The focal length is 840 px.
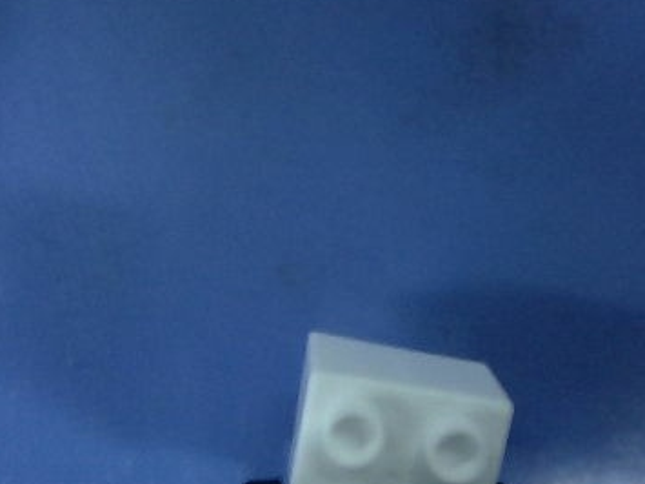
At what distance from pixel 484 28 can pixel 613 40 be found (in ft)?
0.08

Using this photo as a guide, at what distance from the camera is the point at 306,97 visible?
0.509 ft

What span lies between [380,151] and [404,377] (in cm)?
4.3

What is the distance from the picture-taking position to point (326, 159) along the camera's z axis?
0.16 m

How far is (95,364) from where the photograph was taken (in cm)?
16.3

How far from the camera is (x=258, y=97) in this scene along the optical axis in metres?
0.15

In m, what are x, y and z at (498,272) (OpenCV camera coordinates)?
(0.033, 0.006, 0.158)

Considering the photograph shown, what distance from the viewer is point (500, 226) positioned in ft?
0.51

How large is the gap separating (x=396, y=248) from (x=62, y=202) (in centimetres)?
6.4

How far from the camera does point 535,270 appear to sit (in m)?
0.16

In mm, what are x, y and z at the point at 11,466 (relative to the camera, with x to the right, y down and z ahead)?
(-61, 44, 167)

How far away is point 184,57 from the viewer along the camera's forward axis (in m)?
0.15

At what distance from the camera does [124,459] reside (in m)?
0.17

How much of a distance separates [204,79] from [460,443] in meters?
0.08

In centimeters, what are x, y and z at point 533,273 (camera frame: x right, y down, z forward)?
(3.9, 0.6, 15.7)

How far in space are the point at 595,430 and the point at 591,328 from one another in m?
0.02

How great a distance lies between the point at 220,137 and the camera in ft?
0.51

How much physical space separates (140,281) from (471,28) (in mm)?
78
